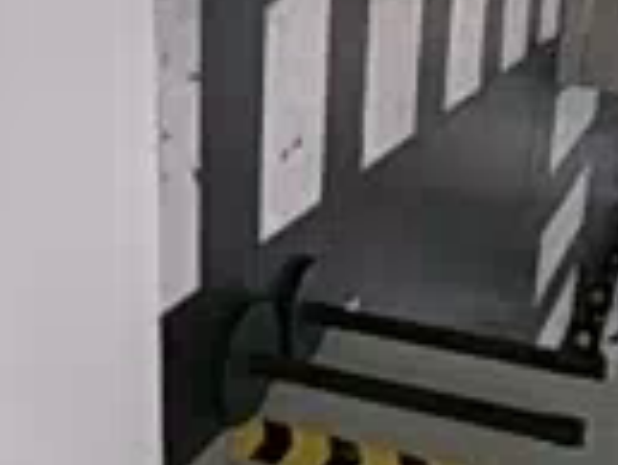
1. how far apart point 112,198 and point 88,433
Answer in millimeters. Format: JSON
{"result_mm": 154}
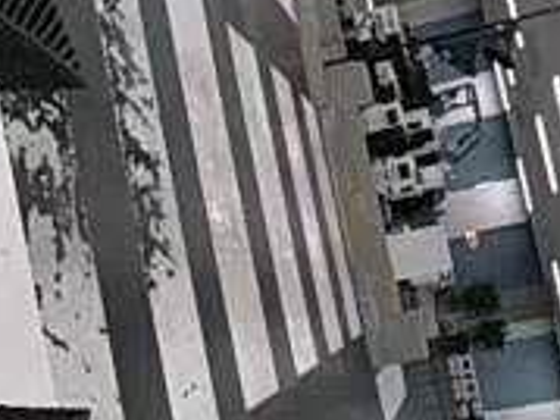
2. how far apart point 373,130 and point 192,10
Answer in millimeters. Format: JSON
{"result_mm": 5833}
